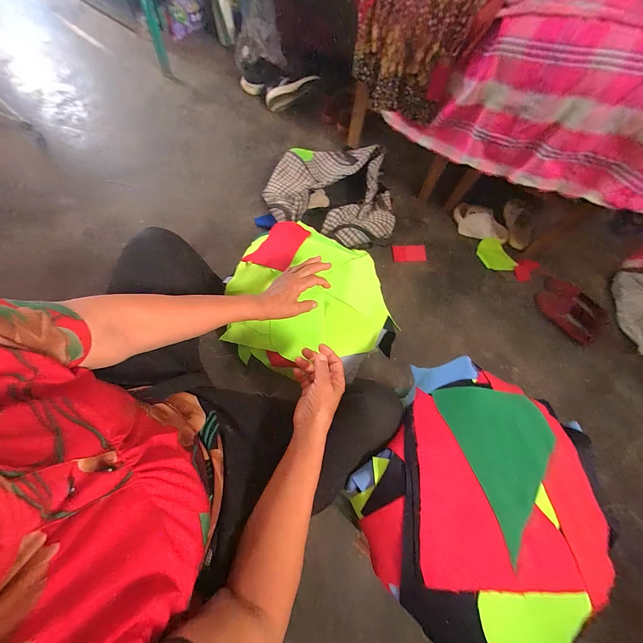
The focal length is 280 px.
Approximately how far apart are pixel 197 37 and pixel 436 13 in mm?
959

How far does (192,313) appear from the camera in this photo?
409 millimetres

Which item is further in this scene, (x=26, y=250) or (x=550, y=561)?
(x=26, y=250)

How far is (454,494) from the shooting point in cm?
39.0

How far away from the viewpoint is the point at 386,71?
749 millimetres

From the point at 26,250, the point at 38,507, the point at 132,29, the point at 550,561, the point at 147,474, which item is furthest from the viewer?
the point at 132,29

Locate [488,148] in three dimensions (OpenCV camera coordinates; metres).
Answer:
(0.447, -0.462, 0.748)

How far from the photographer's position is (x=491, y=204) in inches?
41.13

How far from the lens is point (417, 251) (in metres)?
1.024

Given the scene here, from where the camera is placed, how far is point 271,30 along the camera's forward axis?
103.9 centimetres

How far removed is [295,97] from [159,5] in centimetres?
57.4

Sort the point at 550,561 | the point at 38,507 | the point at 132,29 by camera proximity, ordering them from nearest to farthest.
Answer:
the point at 38,507 → the point at 550,561 → the point at 132,29

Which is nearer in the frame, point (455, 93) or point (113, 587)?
point (113, 587)

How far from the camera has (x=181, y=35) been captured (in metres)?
1.108

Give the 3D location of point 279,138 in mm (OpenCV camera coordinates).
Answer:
(-169, -731, 1120)

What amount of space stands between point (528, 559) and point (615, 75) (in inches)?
33.33

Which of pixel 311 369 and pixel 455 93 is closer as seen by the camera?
pixel 311 369

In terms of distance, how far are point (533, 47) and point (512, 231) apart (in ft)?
2.049

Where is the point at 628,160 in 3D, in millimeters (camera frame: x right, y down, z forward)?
(660, -345, 602)

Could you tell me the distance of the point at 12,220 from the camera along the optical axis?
1008 millimetres

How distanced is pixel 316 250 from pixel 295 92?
0.861m

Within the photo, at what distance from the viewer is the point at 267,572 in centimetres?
30.6

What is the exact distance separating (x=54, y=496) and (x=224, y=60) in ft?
4.816
